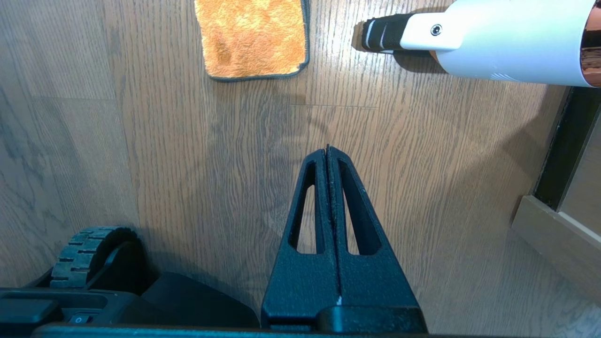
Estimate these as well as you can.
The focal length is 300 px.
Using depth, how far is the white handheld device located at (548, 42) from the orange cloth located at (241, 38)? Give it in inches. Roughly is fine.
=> 13
